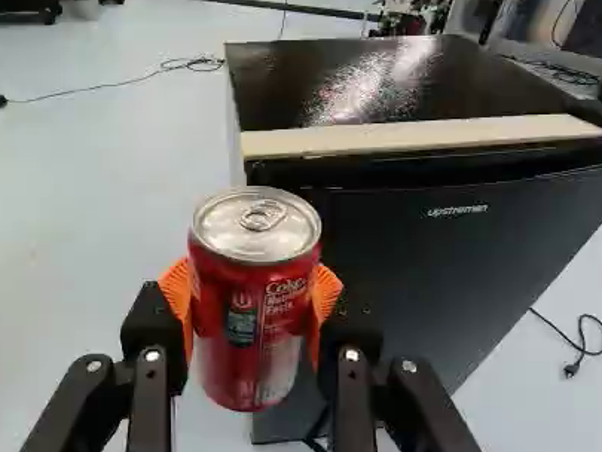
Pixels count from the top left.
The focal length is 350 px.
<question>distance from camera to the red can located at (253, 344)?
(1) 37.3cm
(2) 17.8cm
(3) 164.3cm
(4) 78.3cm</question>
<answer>2</answer>
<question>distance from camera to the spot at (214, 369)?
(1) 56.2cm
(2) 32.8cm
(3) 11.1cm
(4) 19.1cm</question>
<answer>4</answer>
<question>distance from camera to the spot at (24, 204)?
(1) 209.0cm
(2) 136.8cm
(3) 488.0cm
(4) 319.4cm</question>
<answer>2</answer>
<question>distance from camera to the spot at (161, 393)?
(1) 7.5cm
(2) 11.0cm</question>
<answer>2</answer>
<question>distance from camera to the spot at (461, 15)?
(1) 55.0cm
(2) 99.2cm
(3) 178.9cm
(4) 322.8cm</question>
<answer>4</answer>
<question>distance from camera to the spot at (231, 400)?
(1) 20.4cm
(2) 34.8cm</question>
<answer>1</answer>
